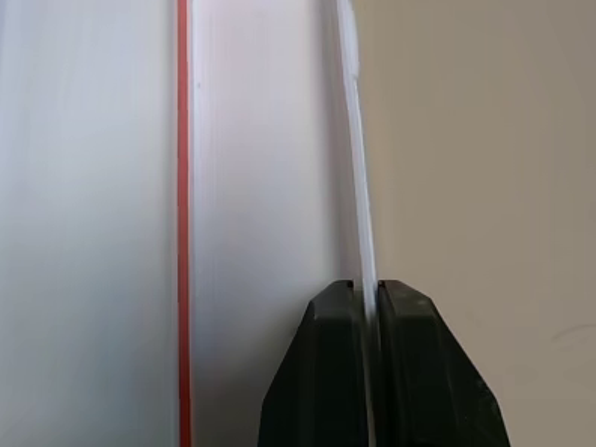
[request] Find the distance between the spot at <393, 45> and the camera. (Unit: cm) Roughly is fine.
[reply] 14 centimeters
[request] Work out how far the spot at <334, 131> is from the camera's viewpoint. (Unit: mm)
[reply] 135 millimeters
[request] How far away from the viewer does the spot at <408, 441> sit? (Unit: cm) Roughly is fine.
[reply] 7 centimeters
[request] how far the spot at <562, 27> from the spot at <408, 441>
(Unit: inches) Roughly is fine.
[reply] 5 inches
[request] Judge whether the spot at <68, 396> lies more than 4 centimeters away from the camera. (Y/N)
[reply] Y
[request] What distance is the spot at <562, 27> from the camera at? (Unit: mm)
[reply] 152 millimeters
